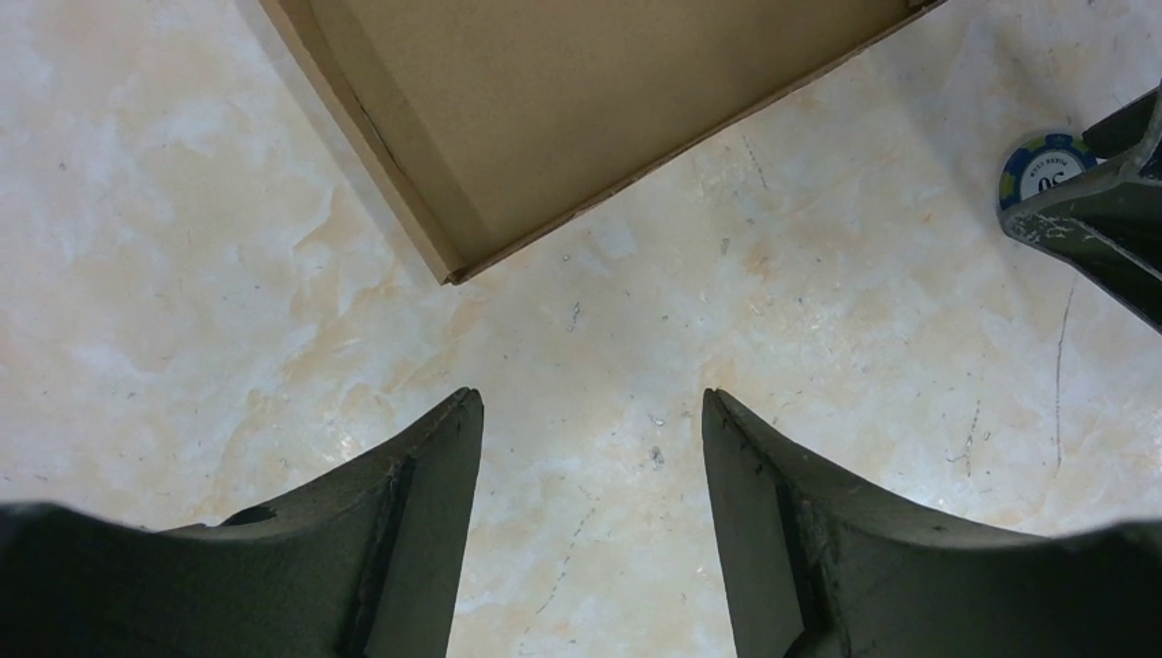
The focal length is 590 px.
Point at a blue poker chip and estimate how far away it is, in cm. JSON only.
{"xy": [1051, 158], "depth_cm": 22.7}
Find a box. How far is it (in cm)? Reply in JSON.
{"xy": [510, 103], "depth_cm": 20.7}
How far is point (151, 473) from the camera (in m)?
0.214
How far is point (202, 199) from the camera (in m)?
0.203
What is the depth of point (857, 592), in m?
0.063
